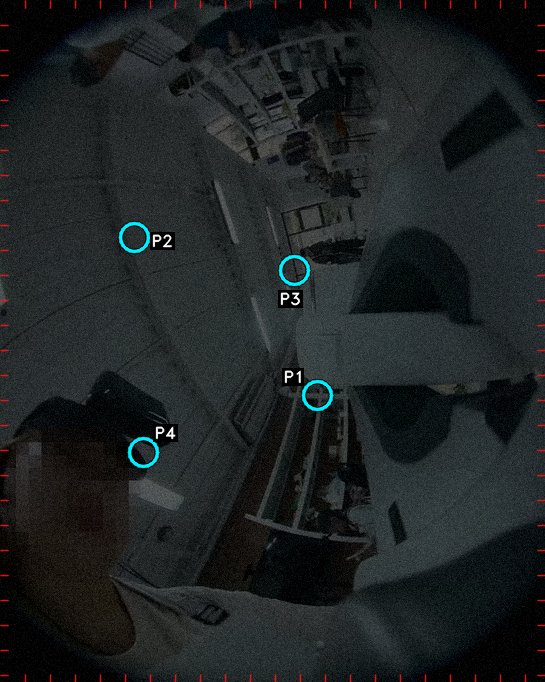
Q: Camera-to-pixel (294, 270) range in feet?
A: 18.2
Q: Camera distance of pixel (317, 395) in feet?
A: 8.7
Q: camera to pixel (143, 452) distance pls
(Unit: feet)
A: 4.1
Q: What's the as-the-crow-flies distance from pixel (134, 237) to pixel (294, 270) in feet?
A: 17.1
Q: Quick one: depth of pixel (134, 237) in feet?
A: 3.7
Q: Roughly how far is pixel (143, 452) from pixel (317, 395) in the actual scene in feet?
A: 8.6
